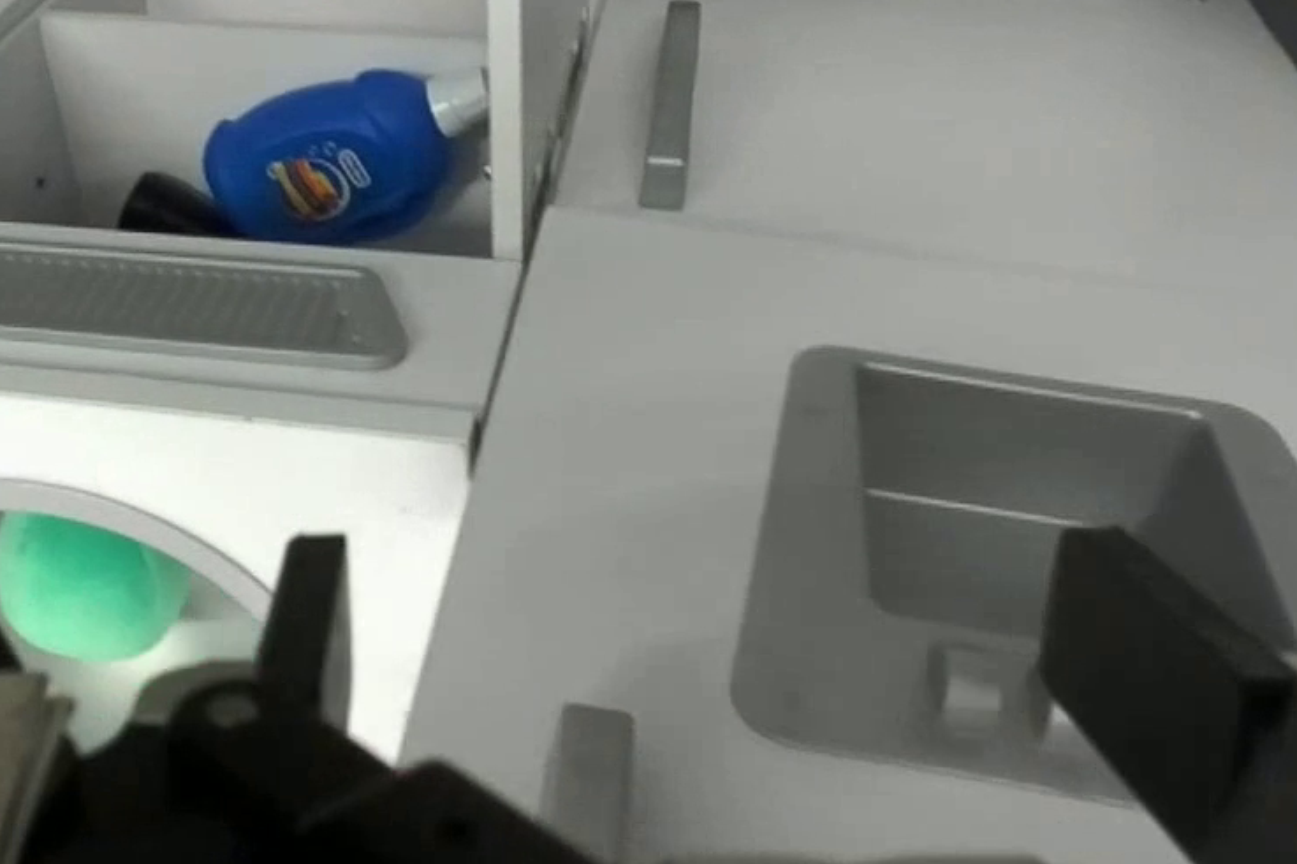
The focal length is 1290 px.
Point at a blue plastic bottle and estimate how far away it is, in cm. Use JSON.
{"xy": [324, 168], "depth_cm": 51.3}
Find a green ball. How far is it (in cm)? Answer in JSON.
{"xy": [90, 586], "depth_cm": 39.1}
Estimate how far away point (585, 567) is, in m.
0.283
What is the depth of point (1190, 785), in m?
0.131
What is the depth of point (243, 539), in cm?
34.9
